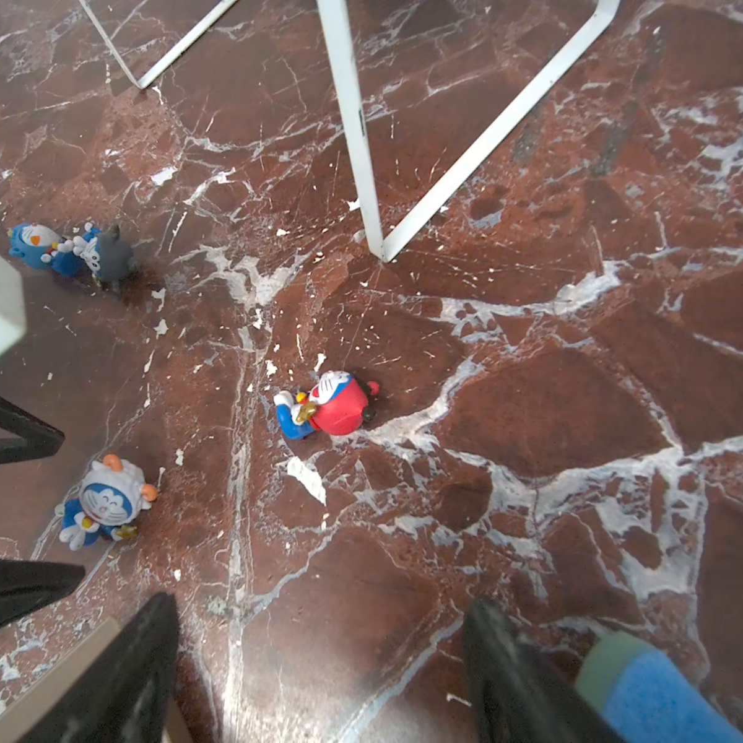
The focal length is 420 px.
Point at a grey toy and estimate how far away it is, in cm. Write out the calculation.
Pixel: (108, 254)
Edges: (92, 272), (131, 247)
Size in pixels = √((131 - 92)² + (272 - 247)²) = 46 px
Actual size ≈ 2.9 cm
Depth = focal length · actual size / size in pixels = 420 · 2.9 / 46 = 26.5 cm
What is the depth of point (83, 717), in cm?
6.2
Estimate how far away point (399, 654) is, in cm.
17.2
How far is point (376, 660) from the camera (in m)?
0.174
